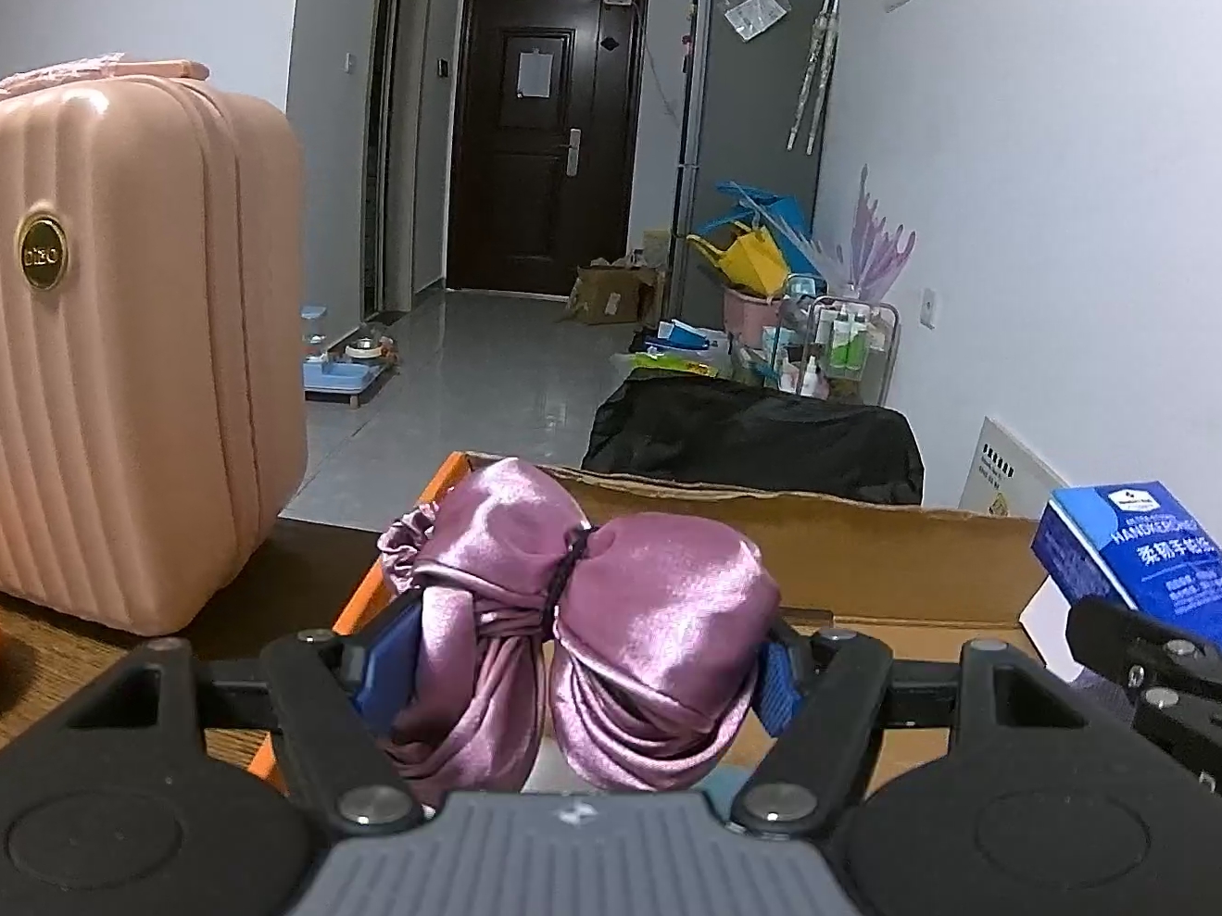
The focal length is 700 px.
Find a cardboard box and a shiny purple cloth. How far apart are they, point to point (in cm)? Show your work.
Cardboard box: at (920, 580), depth ≈ 31.4 cm
Shiny purple cloth: at (668, 605), depth ≈ 12.0 cm
Difference in the image plane ≈ 16.1 cm
Depth difference = 31.4 − 12.0 = 19.4 cm
Total distance = √(difference in the image plane² + depth difference²) = √(16.1² + 19.4²) = 25.2 cm
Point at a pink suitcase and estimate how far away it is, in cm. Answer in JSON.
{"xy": [76, 404], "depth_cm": 20.2}
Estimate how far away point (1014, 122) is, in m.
1.068
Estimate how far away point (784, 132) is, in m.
2.463
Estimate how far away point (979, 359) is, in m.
1.243
